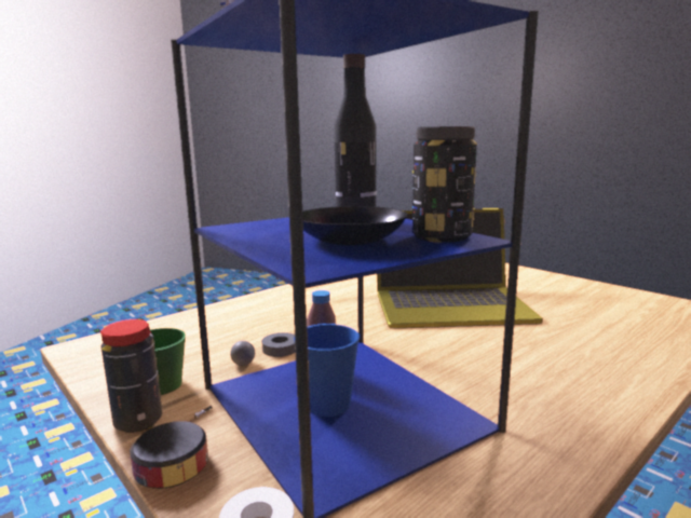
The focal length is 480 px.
**Question:** How far does the cup near (332, 367) lie from the point of view of this shot? Give it in centimeters.
**Answer:** Around 63.1 cm.

**Question:** Does the spot at (375, 488) lie farther from the camera than the bowl near (352, 216)? Write 1 for yes and 0 for no.
**Answer:** 0

**Question:** Give me the depth of the bottle near (354, 139). Give it in centimeters.
**Answer:** Around 66.3 cm.

**Question:** The spot at (479, 468) is how far from the spot at (375, 488)? Give it in centimeters.
**Answer:** Around 12.9 cm.

